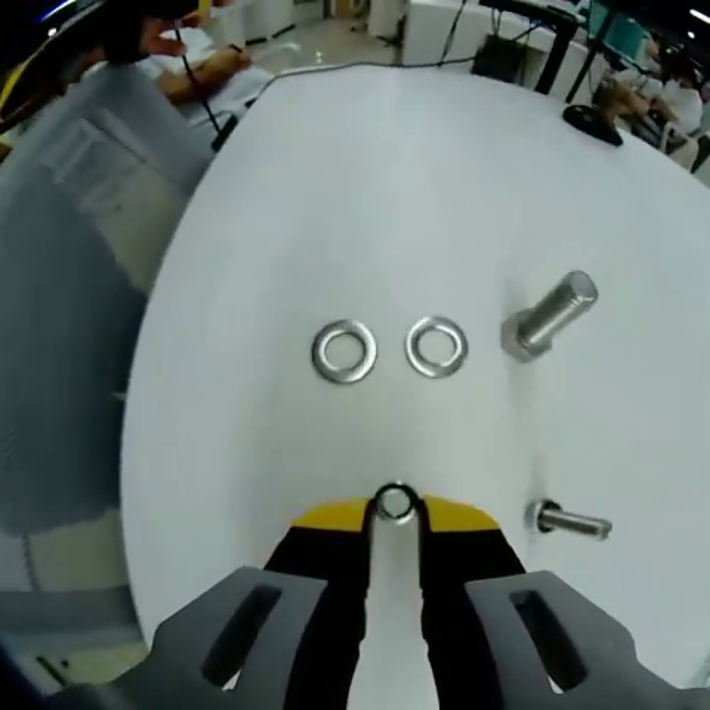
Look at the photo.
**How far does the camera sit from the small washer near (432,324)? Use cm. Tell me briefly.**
The small washer near (432,324) is at a depth of 17.8 cm.

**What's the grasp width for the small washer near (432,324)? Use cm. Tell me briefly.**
To grasp the small washer near (432,324), the gripper must open about 3.5 cm.

